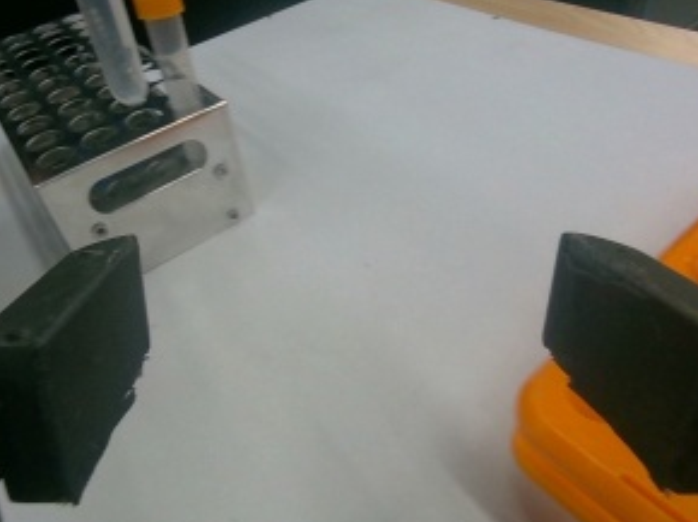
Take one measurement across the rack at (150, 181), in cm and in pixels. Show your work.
Real size ≈ 10.2 cm
Edge pixels: (25, 171), (224, 101)
Size in pixels = sqrt((224 - 25)^2 + (171 - 101)^2) = 211 px
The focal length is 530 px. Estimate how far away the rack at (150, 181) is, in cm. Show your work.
Depth = focal length * real size / size in pixels = 530 * 10.2 / 211 = 25.6 cm
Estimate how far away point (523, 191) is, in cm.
29.4
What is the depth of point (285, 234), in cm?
29.9
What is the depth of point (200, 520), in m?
0.191
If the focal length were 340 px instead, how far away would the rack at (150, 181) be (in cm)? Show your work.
Depth = focal length * real size / size in pixels = 340 * 10.2 / 211 = 16.4 cm
